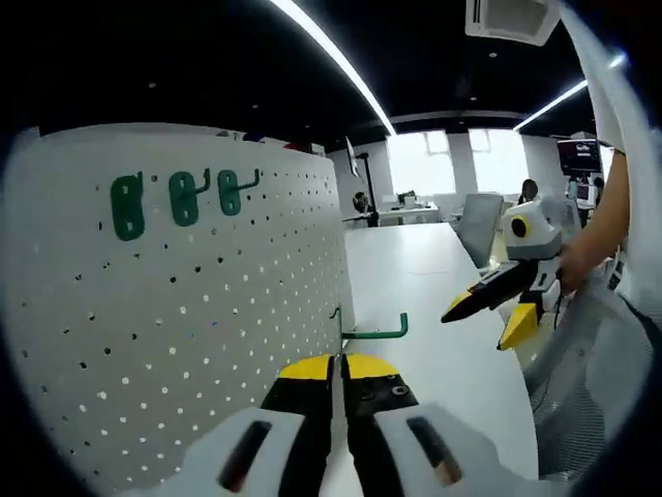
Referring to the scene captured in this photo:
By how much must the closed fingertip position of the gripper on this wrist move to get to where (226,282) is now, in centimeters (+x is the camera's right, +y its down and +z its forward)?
(-9.7, -2.3, 6.0)

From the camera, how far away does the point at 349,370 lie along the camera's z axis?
86 mm

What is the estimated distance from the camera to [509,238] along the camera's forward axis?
20.5 centimetres

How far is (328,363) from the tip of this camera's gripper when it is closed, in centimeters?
2.7

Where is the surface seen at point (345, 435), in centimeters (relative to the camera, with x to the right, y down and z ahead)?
(1.7, 24.8, 22.1)

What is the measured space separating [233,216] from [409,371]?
356 mm

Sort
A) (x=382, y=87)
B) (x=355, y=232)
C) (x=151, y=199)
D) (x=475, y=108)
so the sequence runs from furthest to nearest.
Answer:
(x=475, y=108), (x=382, y=87), (x=355, y=232), (x=151, y=199)

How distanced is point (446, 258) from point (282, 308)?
0.810 meters

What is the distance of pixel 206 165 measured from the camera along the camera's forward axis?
0.524 ft

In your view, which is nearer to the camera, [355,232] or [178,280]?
[178,280]

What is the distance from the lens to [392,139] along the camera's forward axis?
490.4cm

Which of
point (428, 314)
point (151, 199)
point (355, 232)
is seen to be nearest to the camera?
point (151, 199)

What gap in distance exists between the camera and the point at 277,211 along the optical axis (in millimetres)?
256

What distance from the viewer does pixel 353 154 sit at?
1984 millimetres

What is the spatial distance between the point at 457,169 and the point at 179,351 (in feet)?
19.348

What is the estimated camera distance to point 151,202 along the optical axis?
11.5cm

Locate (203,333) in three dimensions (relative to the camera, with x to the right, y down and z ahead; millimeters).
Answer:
(-111, 69, 154)

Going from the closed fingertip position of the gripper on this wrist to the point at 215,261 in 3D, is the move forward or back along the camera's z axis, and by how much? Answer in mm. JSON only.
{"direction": "forward", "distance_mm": 50}

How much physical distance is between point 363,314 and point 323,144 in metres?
5.290

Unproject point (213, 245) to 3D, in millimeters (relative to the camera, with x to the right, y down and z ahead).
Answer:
(-105, -6, 172)

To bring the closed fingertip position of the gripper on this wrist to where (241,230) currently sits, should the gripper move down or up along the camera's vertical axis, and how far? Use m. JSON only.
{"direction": "up", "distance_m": 0.073}

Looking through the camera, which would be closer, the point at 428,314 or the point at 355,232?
the point at 428,314

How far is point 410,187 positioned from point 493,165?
248.7 centimetres

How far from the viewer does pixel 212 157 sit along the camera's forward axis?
0.541 ft

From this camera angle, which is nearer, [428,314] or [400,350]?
[400,350]

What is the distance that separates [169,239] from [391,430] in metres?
0.176

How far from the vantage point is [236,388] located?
176 millimetres
